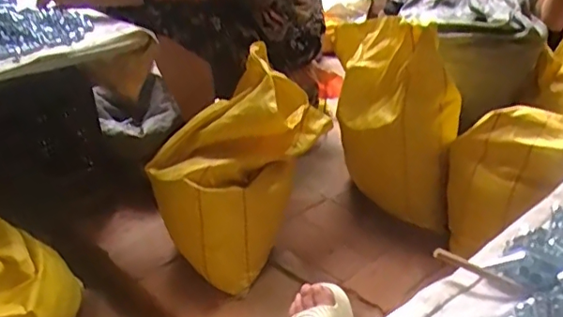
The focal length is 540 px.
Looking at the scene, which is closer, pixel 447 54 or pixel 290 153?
pixel 290 153

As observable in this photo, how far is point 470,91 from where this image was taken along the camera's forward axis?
1.451 metres

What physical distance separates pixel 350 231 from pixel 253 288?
312 millimetres

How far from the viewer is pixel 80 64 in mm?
1060

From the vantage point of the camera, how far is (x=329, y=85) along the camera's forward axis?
5.704 feet

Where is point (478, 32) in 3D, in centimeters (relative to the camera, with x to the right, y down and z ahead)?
(49.5, -31.8, 136.6)

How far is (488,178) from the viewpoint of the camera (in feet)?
3.746

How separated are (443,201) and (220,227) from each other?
53.0 cm

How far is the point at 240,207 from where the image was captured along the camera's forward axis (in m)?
1.062

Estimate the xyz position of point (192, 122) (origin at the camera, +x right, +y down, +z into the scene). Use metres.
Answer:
(-0.181, -0.074, 1.105)

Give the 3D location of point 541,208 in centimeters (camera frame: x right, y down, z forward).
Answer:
(25.7, 4.9, 53.5)

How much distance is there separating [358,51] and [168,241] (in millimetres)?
639

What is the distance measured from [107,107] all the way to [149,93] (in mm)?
118

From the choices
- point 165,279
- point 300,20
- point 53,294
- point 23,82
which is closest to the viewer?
point 53,294

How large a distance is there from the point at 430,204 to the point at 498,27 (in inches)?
19.43

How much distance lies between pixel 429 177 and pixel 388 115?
17.5 centimetres

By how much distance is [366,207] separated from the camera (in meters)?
1.325

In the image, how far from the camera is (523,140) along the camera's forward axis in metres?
1.110

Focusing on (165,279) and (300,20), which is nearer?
(165,279)

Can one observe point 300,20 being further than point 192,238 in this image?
Yes

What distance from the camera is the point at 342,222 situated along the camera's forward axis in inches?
51.32

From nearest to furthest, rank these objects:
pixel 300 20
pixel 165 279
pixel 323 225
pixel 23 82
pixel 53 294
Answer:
pixel 53 294
pixel 23 82
pixel 165 279
pixel 323 225
pixel 300 20

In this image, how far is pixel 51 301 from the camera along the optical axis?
870mm
